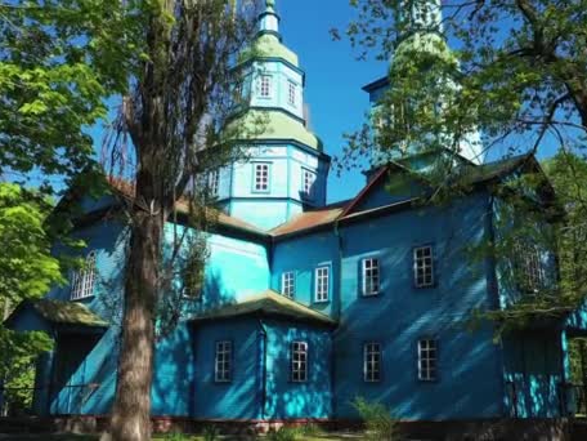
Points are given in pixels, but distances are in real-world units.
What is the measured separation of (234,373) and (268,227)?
7.57 meters

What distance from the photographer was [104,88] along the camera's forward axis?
30.4 ft

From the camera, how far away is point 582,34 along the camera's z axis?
34.6ft

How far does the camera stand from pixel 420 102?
12555mm

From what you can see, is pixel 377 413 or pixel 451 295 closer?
pixel 377 413

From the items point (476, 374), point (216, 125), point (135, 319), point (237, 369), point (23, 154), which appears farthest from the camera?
point (237, 369)

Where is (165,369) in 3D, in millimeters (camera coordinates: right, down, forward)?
(-4103, 4767, 20285)

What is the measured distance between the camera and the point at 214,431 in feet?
49.0

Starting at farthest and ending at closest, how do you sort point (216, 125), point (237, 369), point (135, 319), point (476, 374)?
point (237, 369) > point (476, 374) > point (216, 125) > point (135, 319)

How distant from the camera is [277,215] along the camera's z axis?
2608cm

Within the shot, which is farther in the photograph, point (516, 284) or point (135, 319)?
point (516, 284)

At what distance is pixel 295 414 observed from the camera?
1952cm

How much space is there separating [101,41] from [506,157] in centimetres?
786

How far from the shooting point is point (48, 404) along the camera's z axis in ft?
67.2

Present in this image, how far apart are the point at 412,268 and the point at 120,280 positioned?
9.31m

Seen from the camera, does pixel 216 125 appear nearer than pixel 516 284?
Yes

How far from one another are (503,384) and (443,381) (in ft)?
5.94

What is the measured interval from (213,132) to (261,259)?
11218 millimetres

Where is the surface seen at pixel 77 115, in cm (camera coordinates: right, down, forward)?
(-290, -141, 854)

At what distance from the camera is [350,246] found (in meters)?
21.0

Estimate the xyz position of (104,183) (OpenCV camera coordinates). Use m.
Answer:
(-2.99, -0.58, 10.05)

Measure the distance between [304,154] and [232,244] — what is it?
655cm

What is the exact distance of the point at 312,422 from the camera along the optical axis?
65.1ft
